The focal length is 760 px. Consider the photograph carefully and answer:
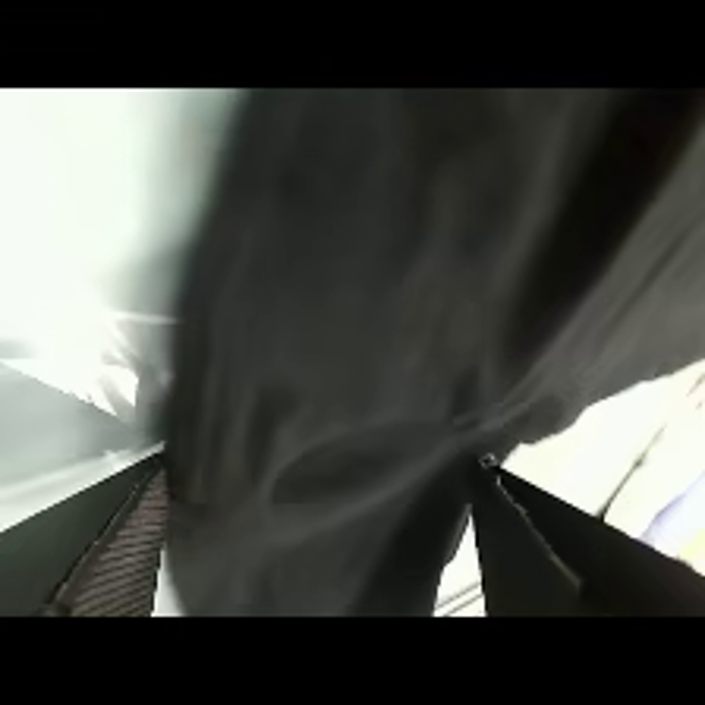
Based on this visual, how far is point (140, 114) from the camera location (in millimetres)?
120

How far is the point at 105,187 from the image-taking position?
0.123 metres

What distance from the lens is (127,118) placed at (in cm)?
11.9
